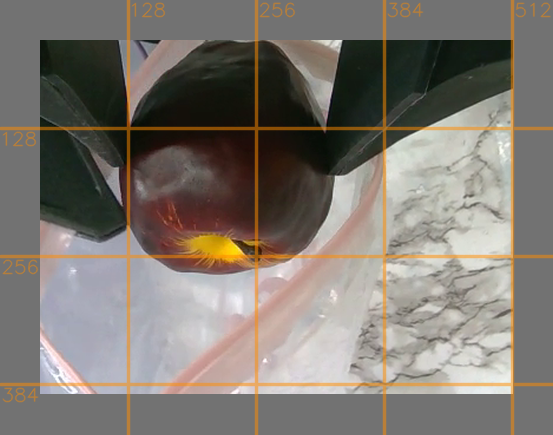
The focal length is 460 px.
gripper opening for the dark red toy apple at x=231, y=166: 6 cm.
